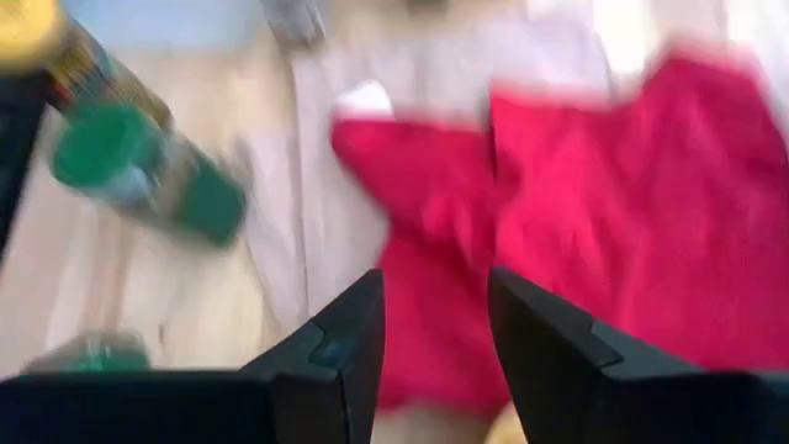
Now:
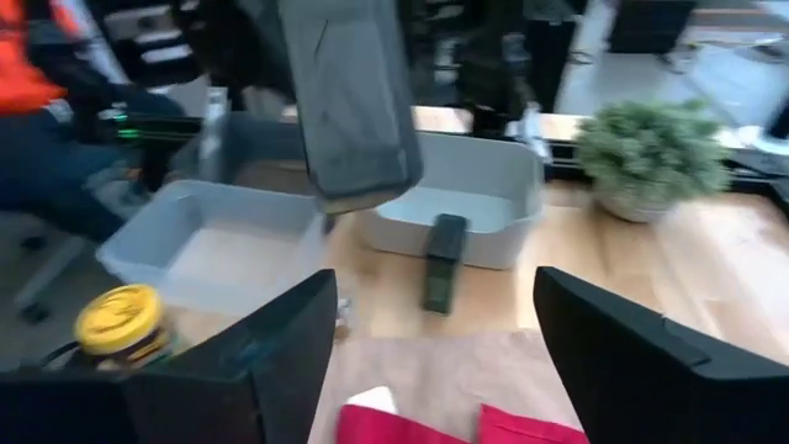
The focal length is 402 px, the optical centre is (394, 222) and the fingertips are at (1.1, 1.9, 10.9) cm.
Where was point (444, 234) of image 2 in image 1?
out of view
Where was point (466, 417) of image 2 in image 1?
[473, 101]
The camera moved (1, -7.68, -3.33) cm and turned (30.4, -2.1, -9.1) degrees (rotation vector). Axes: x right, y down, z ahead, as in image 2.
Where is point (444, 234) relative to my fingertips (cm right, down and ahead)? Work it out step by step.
Match in image 1: out of view, so can't triangulate
Depth by eye ≈ 37.0 cm
Right of the camera = (x - centre x) · depth / focal length = (444 - 394) · 37.0 / 402 = 4.6 cm
Down from the camera = (y - centre y) · depth / focal length = (234 - 222) · 37.0 / 402 = 1.1 cm
From the fingertips = (right, down, depth) - fingertips = (4.6, 1.1, 37.0) - (1.1, 1.9, 10.9) = (3.5, -0.8, 26.1) cm
Is that point where the fingertips would close? no
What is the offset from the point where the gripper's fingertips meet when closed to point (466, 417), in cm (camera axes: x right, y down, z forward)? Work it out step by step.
Match in image 1: (473, 101)
Lens distortion: small
Without the rotation = (473, 101) rotated by (-30.4, 2.1, 9.1) degrees = (489, 334)
Disparity in y = 334 - 417 = -83 px
Pixels from centre = 334 - 222 = 112 px
Depth = (focal length · move down - pixels from centre · move ahead) / disparity = (402 · (-7.68) - 112 · (-3.33)) / (-83) = (-3087.36 - (-372.96)) / (-83) = -2714.4 / (-83) = 32.7 cm
Right of the camera = (x - centre x) · depth / focal length = (466 - 394) · 32.7 / 402 = 5.9 cm
Down from the camera = (y - centre y) · depth / focal length = (417 - 222) · 32.7 / 402 = 15.9 cm
From the fingertips = (right, down, depth) - fingertips = (5.9, 15.9, 32.7) - (1.1, 1.9, 10.9) = (4.8, 14.0, 21.8) cm
Is that point where the fingertips would close? no
